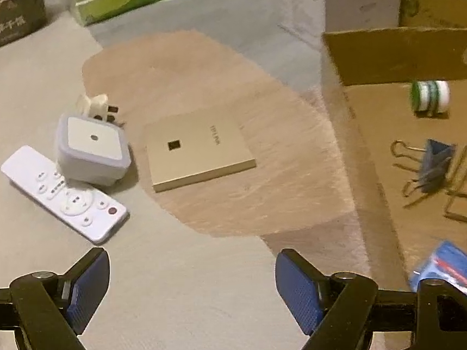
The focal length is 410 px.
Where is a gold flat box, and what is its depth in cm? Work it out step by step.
Location: (200, 154)
Edge pixels: (148, 158), (243, 136)
Span in pixels = √((243 − 148)² + (158 − 136)²) = 98 px
True span ≈ 8.7 cm
Distance = focal length × true span / span in pixels = 410 × 8.7 / 98 = 36.4 cm
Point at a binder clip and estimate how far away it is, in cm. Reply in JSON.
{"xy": [430, 164], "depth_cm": 26.8}
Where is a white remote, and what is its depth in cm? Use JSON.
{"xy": [63, 195], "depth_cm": 33.4}
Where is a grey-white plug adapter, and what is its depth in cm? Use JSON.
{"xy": [93, 150], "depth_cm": 33.1}
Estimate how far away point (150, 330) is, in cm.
25.0
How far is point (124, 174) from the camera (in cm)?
34.1
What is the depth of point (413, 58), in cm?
36.9
